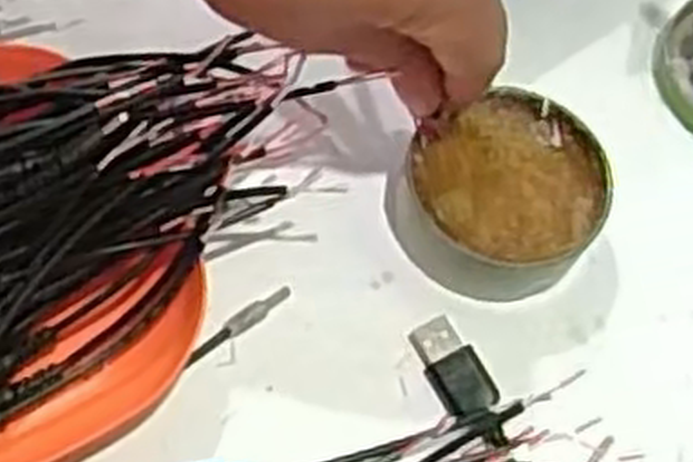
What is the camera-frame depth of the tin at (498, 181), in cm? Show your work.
Edge pixels: (383, 197), (612, 197)
True size across the line of sight ≈ 7.5 cm
Size in the image = 612 - 383 = 229 px
Focal length ≈ 1150 px
Depth = focal length × true size / size in the image = 1150 × 7.5 / 229 = 37.7 cm
